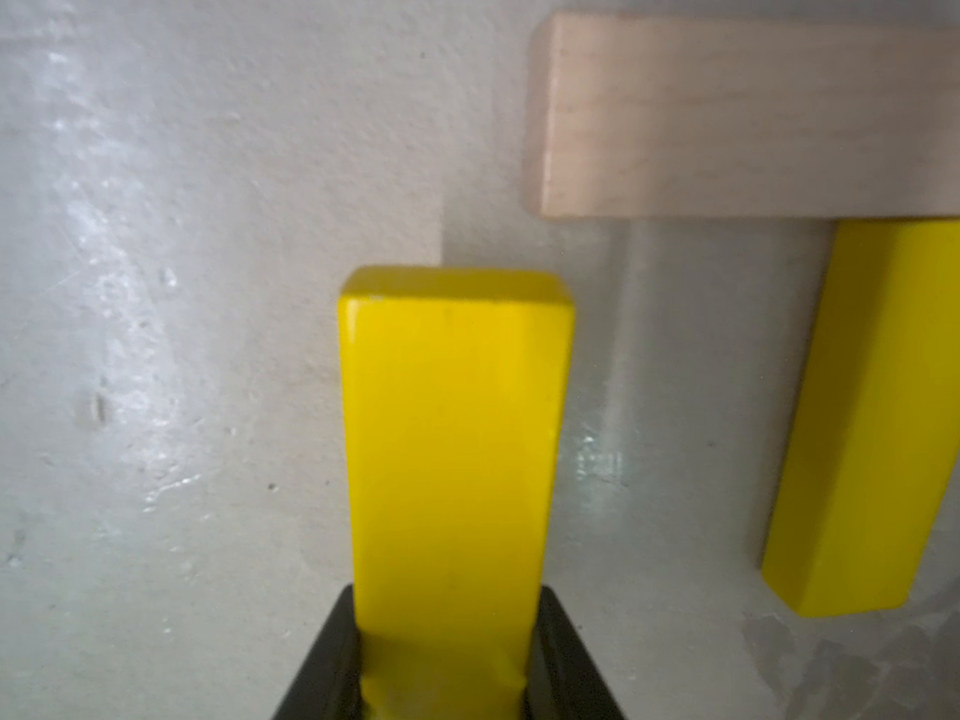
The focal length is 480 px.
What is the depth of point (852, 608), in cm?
11.9
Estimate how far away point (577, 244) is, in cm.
9.9
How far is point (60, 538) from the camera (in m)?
0.107
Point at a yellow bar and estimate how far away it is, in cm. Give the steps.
Pixel: (918, 290)
Edge pixels: (807, 616), (939, 220)
Span in pixels = √((939 − 807)² + (616 − 220)²) = 417 px
Actual span ≈ 8.8 cm
Distance = focal length × actual span ÷ span in pixels = 480 × 8.8 ÷ 417 = 10.1 cm
